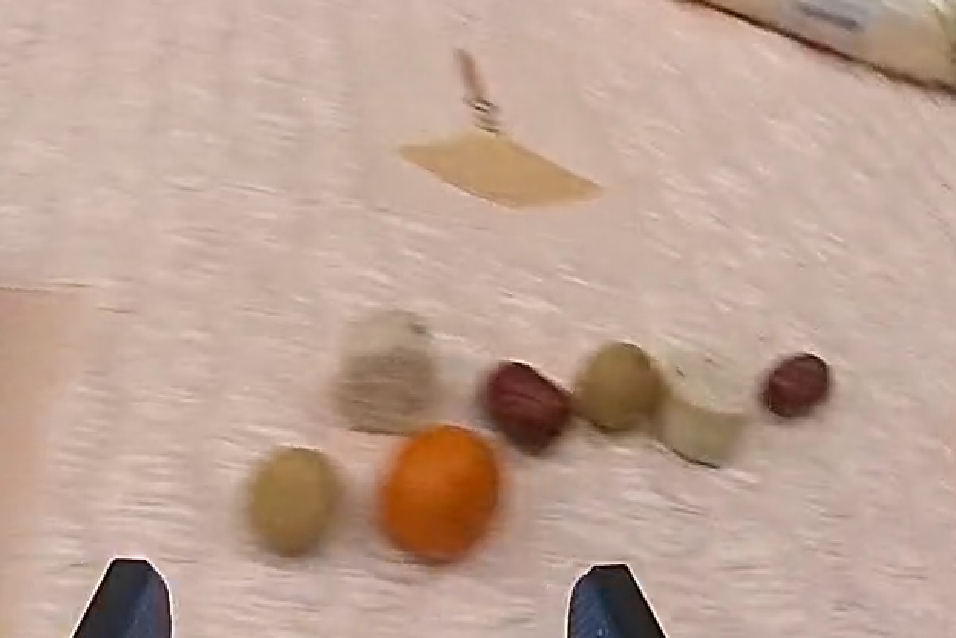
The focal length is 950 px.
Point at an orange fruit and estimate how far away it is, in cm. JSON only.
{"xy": [440, 486], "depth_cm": 21.8}
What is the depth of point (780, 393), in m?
0.282
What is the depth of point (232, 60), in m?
0.364
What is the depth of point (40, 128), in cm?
31.9
